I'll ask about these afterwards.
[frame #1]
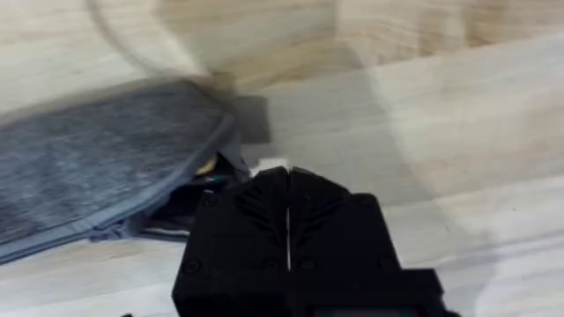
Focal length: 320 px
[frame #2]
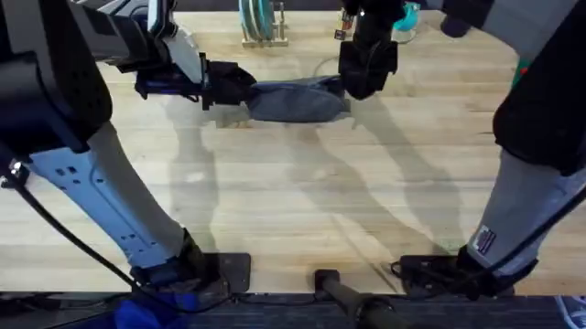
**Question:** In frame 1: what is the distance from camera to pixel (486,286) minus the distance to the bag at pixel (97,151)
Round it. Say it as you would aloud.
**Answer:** Eight inches.

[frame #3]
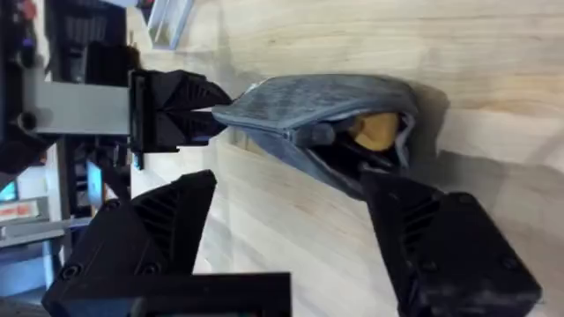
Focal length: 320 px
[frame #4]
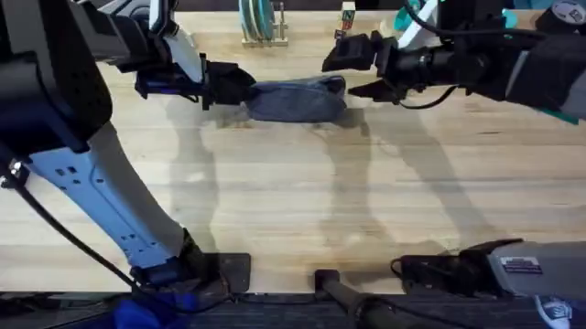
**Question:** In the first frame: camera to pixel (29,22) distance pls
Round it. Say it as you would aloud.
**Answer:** Eight inches.

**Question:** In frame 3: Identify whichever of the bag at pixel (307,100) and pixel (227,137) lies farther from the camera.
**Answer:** Pixel (227,137).

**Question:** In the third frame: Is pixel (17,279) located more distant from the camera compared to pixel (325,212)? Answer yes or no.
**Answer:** Yes.

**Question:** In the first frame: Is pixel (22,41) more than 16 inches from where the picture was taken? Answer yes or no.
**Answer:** No.

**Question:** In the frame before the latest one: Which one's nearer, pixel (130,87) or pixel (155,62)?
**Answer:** Pixel (130,87).

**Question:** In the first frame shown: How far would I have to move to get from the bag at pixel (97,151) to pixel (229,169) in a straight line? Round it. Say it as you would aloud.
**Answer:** Three inches.

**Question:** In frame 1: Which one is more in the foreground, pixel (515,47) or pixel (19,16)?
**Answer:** Pixel (19,16).

